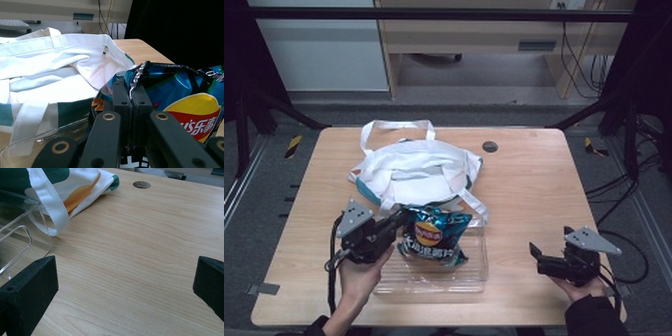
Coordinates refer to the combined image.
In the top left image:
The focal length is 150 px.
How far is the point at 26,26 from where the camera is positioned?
1.615 metres

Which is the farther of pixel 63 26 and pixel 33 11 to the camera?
pixel 63 26

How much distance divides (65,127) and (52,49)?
0.737 feet

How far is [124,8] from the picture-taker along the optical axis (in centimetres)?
160.7

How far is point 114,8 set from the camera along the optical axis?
1555mm

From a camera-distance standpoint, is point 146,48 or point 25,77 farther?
point 146,48

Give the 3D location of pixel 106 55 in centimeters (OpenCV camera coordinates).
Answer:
(-1.3, -6.9, 36.9)

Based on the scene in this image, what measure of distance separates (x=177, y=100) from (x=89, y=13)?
5.050ft

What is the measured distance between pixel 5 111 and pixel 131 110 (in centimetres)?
14.3

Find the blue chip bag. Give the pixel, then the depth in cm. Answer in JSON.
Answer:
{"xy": [188, 101], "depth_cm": 12.0}

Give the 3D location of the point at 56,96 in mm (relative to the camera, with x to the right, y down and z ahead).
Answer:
(-116, 26, 315)

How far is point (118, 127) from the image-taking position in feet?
0.212

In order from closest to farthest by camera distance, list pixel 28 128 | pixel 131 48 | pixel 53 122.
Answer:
pixel 28 128, pixel 53 122, pixel 131 48

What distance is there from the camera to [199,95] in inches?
4.63

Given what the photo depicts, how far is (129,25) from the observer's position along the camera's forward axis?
1.513 metres

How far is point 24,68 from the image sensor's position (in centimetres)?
32.0

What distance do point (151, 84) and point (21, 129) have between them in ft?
0.451

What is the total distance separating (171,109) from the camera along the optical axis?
124 mm
